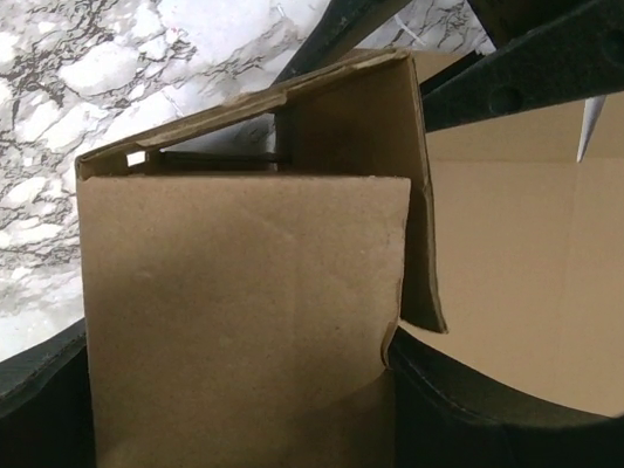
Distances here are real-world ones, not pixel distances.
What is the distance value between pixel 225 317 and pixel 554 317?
279 mm

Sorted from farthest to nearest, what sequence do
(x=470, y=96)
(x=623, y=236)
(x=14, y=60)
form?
1. (x=623, y=236)
2. (x=14, y=60)
3. (x=470, y=96)

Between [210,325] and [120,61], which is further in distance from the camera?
[120,61]

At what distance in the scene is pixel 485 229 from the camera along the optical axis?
30.6cm

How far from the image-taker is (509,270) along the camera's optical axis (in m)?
0.313

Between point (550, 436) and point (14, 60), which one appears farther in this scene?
point (14, 60)

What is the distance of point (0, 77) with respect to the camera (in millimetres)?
242

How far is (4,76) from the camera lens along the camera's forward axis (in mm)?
243

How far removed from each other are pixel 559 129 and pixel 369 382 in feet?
0.824

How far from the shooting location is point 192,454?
10.1 centimetres

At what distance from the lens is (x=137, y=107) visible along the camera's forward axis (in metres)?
0.258

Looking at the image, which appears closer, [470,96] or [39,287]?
[470,96]

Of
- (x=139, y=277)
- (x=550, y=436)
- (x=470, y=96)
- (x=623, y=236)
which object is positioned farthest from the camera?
(x=623, y=236)

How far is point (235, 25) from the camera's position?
262mm

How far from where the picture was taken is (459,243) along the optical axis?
0.305 metres

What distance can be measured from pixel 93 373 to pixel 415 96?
0.084m

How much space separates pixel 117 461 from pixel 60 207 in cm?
19.4

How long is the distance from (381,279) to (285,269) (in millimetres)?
19

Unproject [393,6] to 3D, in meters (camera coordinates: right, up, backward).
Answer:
(0.025, 0.070, -0.161)

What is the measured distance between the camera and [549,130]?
0.302 meters

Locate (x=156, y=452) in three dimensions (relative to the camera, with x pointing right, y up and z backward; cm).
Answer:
(-3.2, -4.5, -10.0)

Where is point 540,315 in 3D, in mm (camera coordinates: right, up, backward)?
(137, -49, -319)

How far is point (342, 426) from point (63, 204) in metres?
0.213
